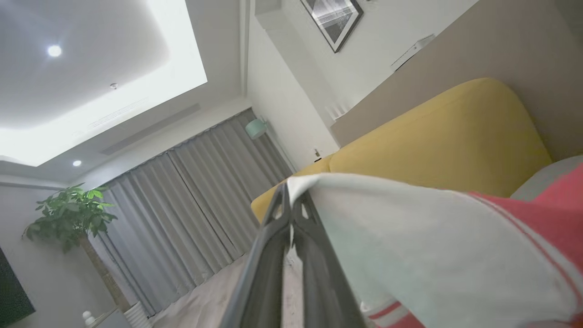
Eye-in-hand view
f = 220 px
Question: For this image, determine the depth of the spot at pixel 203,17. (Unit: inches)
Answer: 79.2

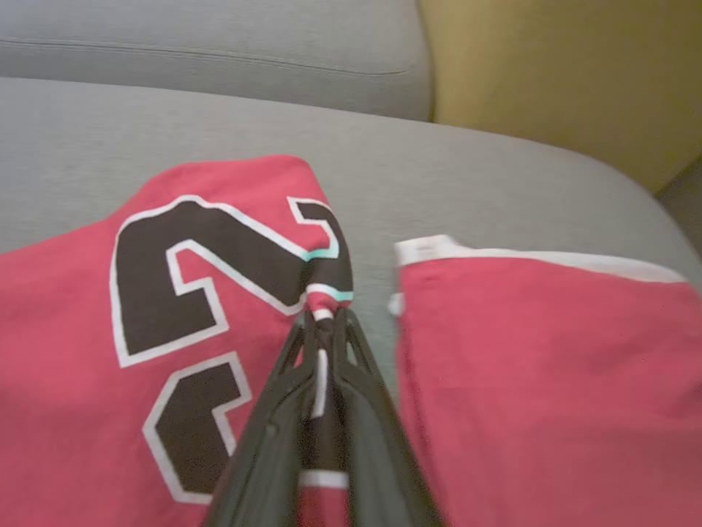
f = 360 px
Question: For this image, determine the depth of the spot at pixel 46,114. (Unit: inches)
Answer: 9.2

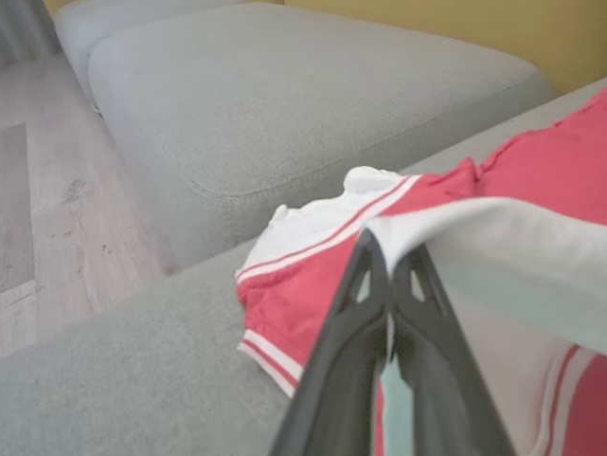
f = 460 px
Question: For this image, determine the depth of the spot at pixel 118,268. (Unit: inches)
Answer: 41.1

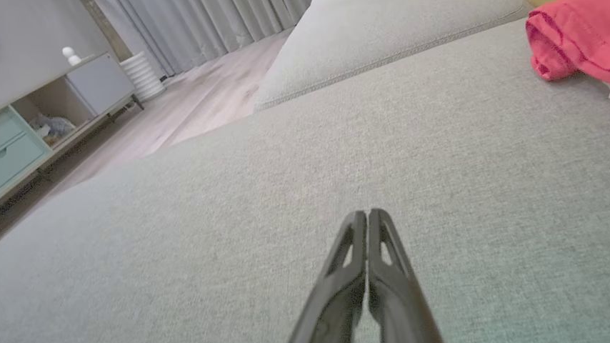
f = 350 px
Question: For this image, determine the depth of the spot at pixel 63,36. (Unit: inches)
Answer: 117.3

